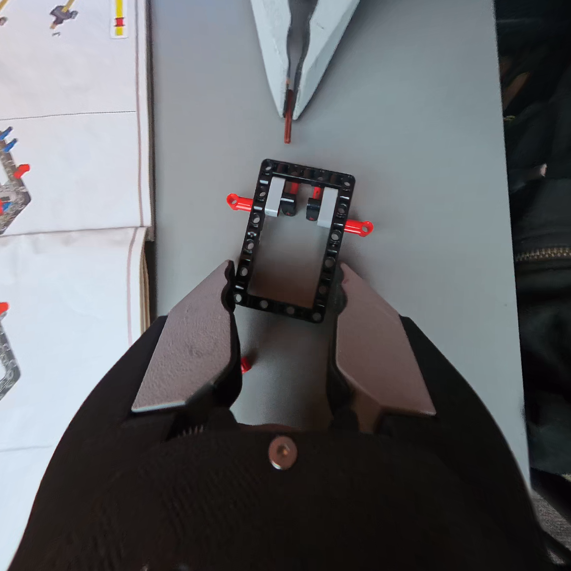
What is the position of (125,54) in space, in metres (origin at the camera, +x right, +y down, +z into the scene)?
(-0.116, -0.168, 0.174)

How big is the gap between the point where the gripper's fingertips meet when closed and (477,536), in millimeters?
130

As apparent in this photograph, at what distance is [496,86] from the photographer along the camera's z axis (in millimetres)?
181

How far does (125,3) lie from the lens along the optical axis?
0.181 m

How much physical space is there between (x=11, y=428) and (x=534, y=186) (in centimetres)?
36.3

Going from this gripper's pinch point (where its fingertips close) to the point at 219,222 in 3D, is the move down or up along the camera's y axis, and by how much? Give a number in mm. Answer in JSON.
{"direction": "up", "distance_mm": 28}

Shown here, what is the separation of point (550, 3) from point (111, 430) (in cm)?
45.8

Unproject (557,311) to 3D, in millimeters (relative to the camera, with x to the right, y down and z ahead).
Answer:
(161, 15, 142)

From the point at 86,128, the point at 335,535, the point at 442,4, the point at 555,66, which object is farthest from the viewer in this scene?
the point at 555,66

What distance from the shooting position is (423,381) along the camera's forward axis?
6.8cm

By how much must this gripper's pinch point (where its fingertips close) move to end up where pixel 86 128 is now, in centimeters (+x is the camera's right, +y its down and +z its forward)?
(-13.6, -9.3, 1.2)

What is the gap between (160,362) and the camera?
0.073 meters

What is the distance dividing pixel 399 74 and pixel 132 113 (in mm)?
197

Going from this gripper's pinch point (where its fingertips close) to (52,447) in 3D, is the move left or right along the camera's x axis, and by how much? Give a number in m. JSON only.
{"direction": "left", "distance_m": 0.133}

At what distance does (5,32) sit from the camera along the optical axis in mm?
174

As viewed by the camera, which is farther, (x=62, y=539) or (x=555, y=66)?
(x=555, y=66)

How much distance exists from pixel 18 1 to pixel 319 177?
26.7 cm

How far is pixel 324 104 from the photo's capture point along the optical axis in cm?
17.6

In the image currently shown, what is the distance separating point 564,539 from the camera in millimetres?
766

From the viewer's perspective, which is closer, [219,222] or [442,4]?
[219,222]

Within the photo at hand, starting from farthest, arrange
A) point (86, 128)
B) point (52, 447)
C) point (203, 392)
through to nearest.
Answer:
1. point (86, 128)
2. point (52, 447)
3. point (203, 392)

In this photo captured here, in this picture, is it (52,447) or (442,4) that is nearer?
(52,447)

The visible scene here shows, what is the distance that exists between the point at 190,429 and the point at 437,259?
0.169 meters

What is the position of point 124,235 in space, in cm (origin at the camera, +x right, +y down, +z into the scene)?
(-9.9, -3.1, 14.8)

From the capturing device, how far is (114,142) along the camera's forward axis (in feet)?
0.537

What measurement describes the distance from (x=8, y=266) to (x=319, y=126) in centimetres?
22.0

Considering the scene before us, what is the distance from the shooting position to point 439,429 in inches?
2.26
